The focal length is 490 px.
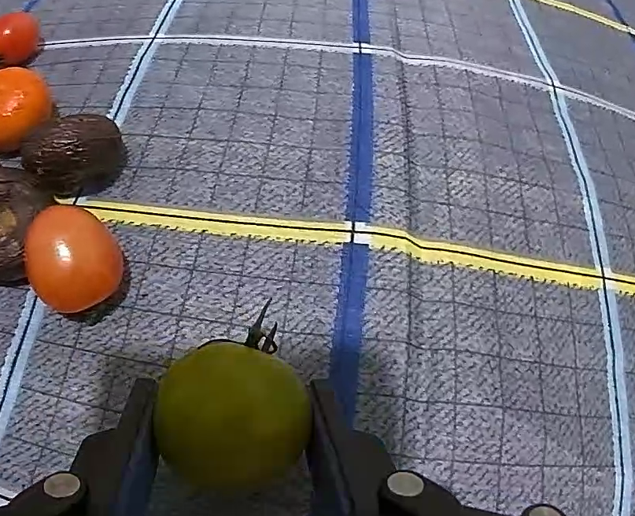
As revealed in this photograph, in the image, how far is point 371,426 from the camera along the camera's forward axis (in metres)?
0.13

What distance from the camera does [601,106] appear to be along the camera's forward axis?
8.64 inches

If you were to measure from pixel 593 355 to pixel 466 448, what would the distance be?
0.06m

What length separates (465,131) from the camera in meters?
0.20

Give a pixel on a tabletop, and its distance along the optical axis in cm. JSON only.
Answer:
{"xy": [430, 113], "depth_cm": 20.1}

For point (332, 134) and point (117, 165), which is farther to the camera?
point (332, 134)

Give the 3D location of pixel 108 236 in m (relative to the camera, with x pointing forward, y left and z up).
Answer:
(0.133, 0.061, 0.007)

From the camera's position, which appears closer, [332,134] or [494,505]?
[494,505]

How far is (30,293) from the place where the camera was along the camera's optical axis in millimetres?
145

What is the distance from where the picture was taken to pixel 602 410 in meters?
0.14

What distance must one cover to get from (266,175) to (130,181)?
52 millimetres

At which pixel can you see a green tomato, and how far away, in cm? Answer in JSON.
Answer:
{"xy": [231, 417], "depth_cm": 9.3}

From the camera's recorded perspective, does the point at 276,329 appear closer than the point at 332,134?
Yes

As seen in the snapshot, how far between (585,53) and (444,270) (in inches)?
7.79

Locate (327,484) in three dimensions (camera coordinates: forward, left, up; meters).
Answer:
(0.087, -0.003, -0.044)

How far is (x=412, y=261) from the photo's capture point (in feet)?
0.53

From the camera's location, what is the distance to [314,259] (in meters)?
0.16

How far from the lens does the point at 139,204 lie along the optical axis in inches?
6.55

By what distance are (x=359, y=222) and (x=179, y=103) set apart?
0.10m
